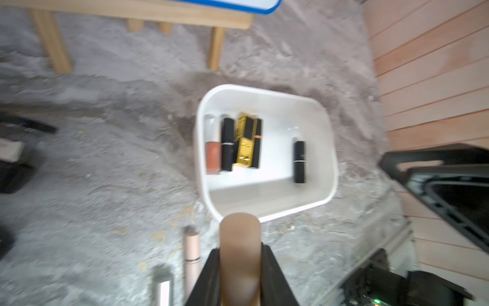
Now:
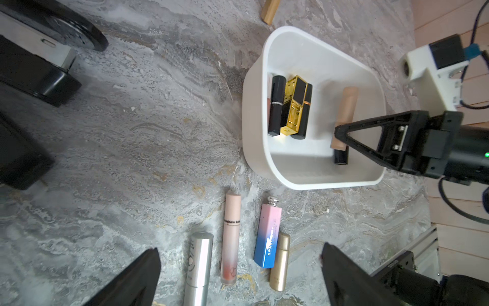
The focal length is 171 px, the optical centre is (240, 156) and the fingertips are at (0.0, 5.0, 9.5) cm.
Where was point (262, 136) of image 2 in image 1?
[201, 182]
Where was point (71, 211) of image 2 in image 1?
[36, 278]
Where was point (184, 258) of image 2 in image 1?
[149, 299]
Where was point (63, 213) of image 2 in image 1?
[28, 283]
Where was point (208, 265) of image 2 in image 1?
[171, 303]
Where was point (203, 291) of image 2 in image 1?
out of view
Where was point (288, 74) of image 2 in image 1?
[238, 112]
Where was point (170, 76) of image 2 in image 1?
[122, 139]
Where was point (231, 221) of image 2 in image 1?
[190, 260]
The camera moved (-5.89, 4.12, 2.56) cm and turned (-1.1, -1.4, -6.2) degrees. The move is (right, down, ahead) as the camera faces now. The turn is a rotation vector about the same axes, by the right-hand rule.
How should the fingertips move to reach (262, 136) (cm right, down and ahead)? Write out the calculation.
In image 1: (201, 182)
Lens distortion: small
Corrected for the turn = (201, 182) rotated by (1.1, 1.4, 6.2) degrees = (203, 174)
Shift in x = 203 - 262 = -59 px
Pixels from centre = 203 - 240 = -37 px
Depth = (focal length · move right - pixels from centre · move ahead) / shift = (171 · (-5.89) - (-37) · 2.56) / (-59) = (-1007.19 - (-94.72)) / (-59) = -912.47 / (-59) = 15.5 cm
Right of the camera = (x - centre x) · depth / focal length = (262 - 240) · 15.5 / 171 = 2.0 cm
Down from the camera = (y - centre y) · depth / focal length = (136 - 156) · 15.5 / 171 = -1.8 cm
Offset = (right, down, depth) - fingertips = (2.0, -1.8, 15.5) - (0.0, 5.0, 9.5) = (2.0, -6.8, 6.0) cm
Is that point where the fingertips would close? no
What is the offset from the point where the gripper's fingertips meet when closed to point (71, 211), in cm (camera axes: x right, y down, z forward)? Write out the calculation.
In image 1: (36, 278)
Lens distortion: small, but non-square pixels can throw off triangulation
Depth ≈ 14.1 cm
Right of the camera ≈ -13.9 cm
Down from the camera ≈ 4.2 cm
Offset = (right, down, depth) - fingertips = (-13.9, 4.2, 14.1) - (0.0, 5.0, 9.5) = (-13.9, -0.8, 4.6) cm
Is that point where the fingertips would close? no
